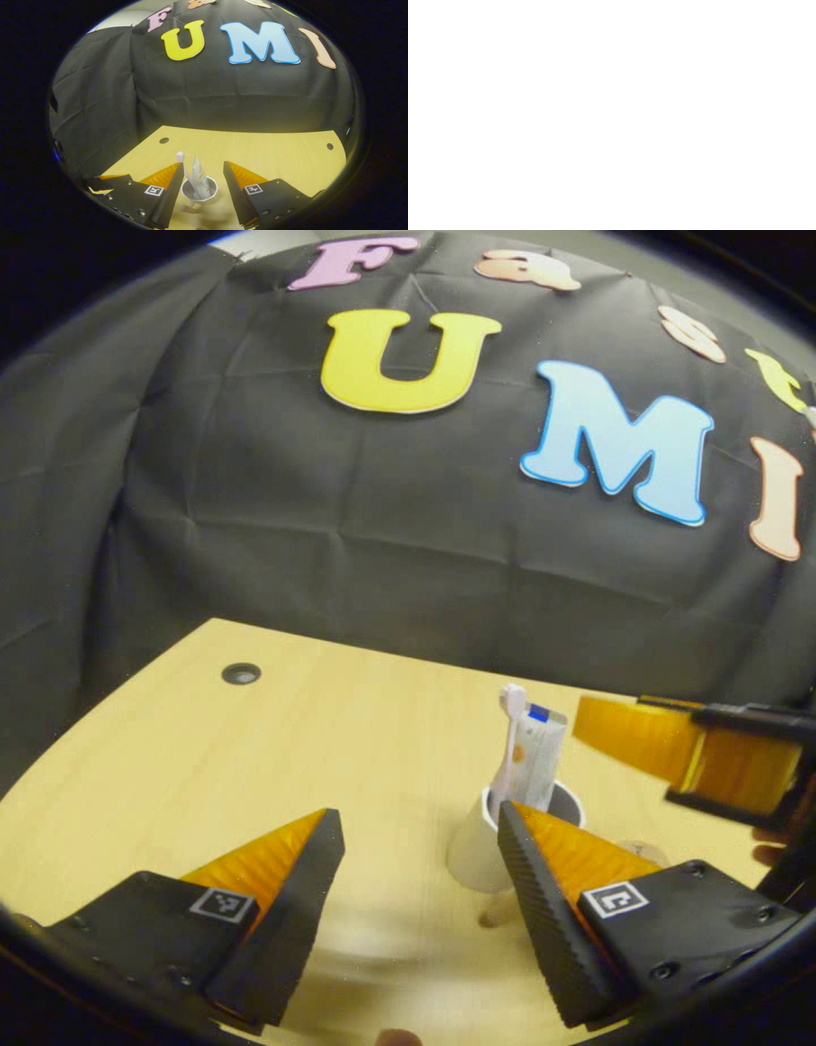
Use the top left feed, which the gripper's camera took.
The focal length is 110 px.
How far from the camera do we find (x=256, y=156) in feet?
1.066

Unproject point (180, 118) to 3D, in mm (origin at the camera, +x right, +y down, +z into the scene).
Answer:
(-170, 31, 765)

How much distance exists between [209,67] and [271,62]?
1.113ft

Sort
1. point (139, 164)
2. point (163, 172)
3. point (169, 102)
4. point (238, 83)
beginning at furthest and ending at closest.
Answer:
point (169, 102)
point (238, 83)
point (139, 164)
point (163, 172)

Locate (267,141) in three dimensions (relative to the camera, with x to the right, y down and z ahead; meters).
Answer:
(0.275, 0.128, 0.386)

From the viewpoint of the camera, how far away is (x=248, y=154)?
0.344 metres

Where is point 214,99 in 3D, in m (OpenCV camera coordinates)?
(0.061, -0.103, 0.597)

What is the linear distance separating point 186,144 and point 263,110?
428mm

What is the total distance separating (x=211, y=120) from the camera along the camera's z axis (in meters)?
0.655

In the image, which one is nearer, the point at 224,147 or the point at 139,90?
the point at 224,147

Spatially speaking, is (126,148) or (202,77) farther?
(126,148)

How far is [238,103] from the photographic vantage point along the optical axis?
0.542 metres

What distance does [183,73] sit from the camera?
0.620m

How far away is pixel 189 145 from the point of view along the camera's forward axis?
44.0 cm

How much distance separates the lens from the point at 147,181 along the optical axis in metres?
0.083

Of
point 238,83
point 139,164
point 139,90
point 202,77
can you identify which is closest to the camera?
point 139,164

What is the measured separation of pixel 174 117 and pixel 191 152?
45.6cm

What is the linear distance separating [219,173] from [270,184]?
263 mm

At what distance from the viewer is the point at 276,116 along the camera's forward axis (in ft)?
1.486

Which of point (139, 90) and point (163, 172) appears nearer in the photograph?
point (163, 172)

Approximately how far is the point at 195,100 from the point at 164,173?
1.903 ft

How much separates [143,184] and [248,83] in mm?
561

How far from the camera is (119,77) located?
67.6 centimetres
